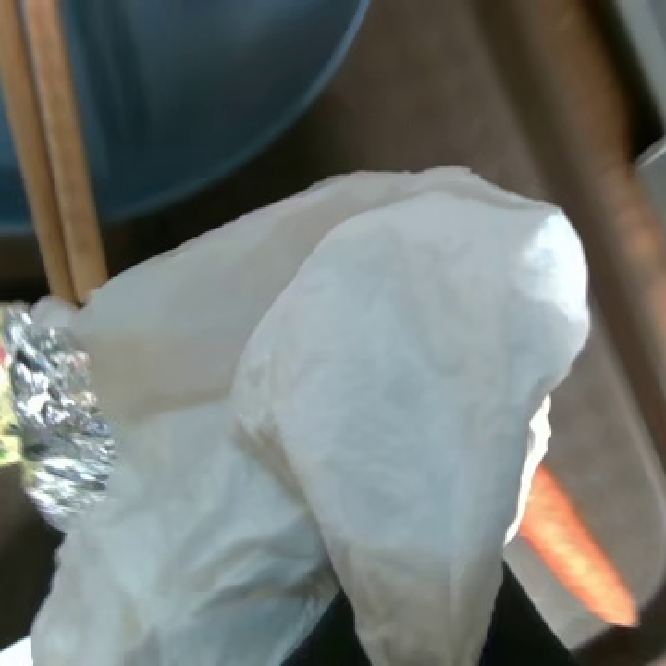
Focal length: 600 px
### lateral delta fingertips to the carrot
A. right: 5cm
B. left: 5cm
A

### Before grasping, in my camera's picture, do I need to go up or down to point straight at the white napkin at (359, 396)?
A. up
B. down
A

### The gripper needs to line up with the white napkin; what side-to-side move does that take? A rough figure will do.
left: 1cm

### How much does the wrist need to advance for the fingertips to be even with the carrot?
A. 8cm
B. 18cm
A

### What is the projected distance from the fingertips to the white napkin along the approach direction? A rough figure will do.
1cm

